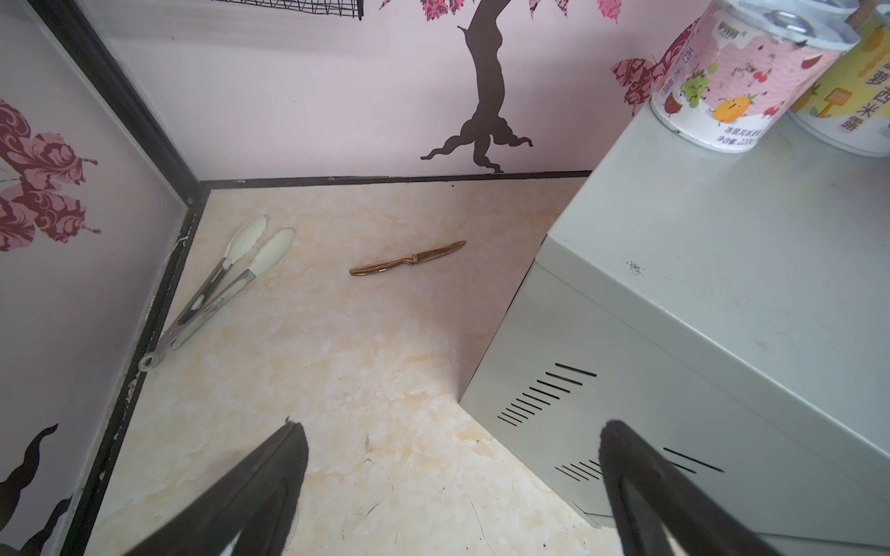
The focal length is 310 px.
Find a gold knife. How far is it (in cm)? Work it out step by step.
Position in the image: (440, 251)
Endpoints: (350, 274), (462, 246)
Size in pixels = sqrt((462 - 350)^2 + (274 - 246)^2) = 115 px
Actual size ≈ 20.3 cm
Depth = focal length * actual size / size in pixels = 310 * 20.3 / 115 = 54.7 cm
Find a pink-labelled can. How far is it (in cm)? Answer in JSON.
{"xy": [761, 47], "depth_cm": 16.6}
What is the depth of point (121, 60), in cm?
45.5
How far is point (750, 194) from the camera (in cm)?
18.2
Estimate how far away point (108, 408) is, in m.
0.431
